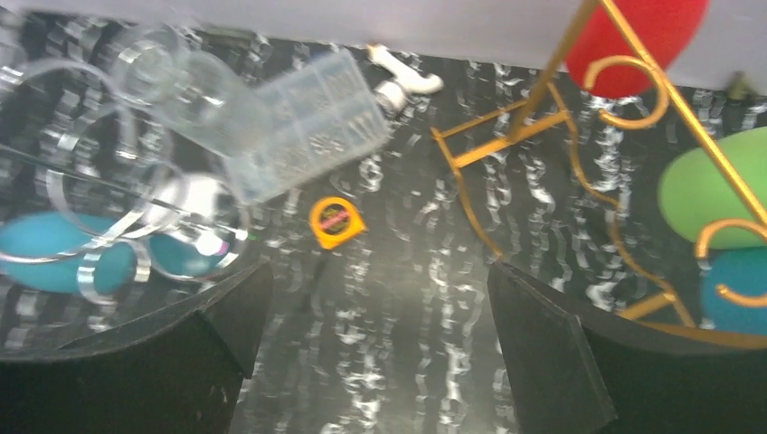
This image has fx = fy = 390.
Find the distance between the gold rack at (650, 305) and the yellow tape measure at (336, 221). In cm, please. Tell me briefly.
Just about 38.9 centimeters.
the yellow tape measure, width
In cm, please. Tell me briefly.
Around 5.8 centimeters across.
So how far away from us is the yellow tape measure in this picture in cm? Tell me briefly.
Looks like 48.2 centimeters.
